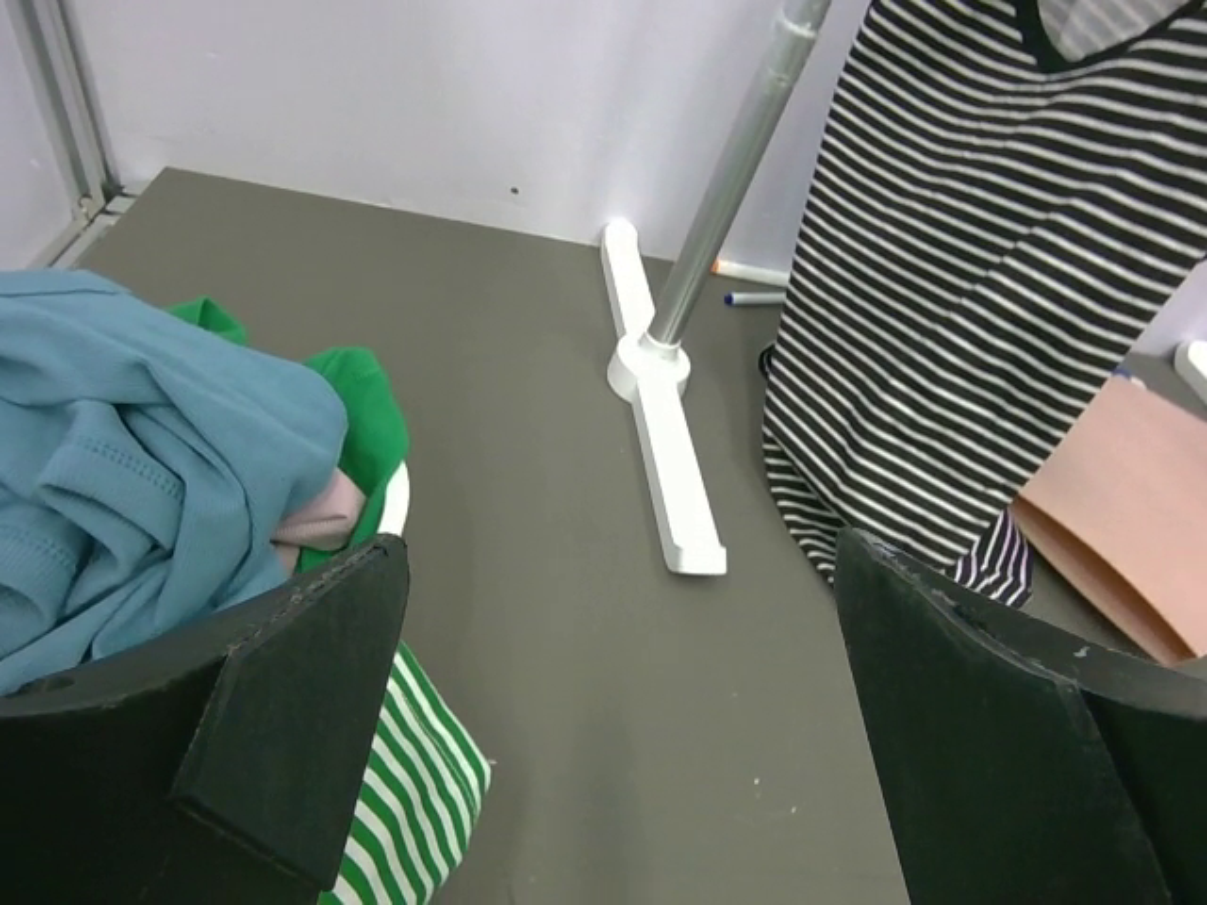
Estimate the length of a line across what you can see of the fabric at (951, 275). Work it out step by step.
Actual size ≈ 20.2 cm
Endpoints: (797, 241), (1147, 320)
Apparent size = √((1147 - 797)² + (320 - 241)²) = 359 px
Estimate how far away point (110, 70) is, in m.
0.561
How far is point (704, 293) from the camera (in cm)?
66.6
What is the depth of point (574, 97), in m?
0.585
